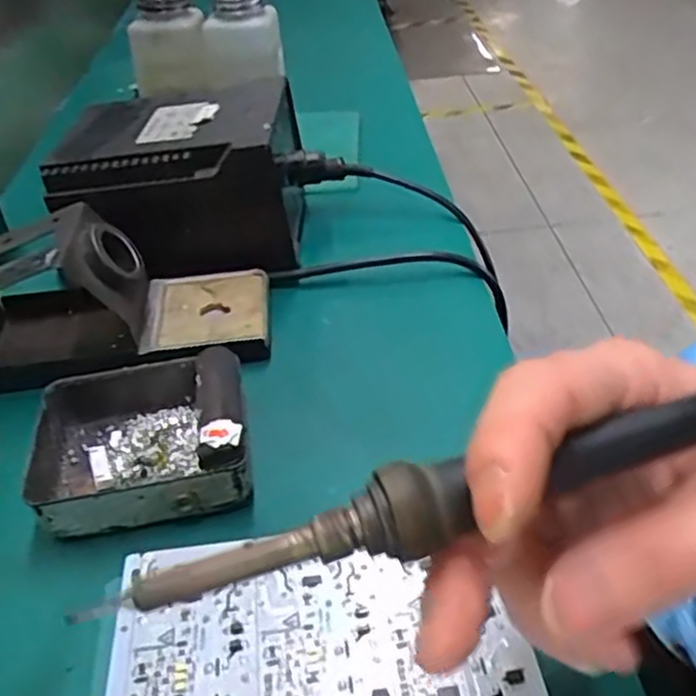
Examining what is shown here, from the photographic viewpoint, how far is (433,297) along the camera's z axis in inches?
17.28

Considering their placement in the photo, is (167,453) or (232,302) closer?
(167,453)

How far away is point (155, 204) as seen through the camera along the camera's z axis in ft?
1.362

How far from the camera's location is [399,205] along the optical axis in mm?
500

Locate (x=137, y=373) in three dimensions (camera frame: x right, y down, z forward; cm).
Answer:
(-10.4, 1.2, 35.5)

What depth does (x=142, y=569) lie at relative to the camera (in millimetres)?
266

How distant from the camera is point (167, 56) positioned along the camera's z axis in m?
0.531

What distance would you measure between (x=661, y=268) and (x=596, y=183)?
407 mm

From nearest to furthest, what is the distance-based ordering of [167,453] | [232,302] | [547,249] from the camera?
1. [167,453]
2. [232,302]
3. [547,249]

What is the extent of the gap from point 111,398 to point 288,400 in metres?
0.095

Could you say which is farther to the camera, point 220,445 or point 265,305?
point 265,305

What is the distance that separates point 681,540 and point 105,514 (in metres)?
0.222

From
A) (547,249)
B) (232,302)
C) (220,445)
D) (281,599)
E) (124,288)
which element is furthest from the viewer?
(547,249)

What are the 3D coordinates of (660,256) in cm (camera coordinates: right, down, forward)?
(73.7, -21.5, 170.6)

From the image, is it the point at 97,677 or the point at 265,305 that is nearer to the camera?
the point at 97,677

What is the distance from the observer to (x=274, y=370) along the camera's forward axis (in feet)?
1.308

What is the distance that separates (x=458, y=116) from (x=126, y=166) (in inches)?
80.00

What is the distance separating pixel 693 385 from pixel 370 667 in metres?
0.131

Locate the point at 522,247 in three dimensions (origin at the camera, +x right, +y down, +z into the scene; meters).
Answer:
(0.430, -0.249, 1.785)

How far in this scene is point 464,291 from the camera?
0.443 metres

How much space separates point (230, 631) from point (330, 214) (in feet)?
1.068

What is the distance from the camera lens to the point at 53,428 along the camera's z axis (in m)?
0.337

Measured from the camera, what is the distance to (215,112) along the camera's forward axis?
0.445 m
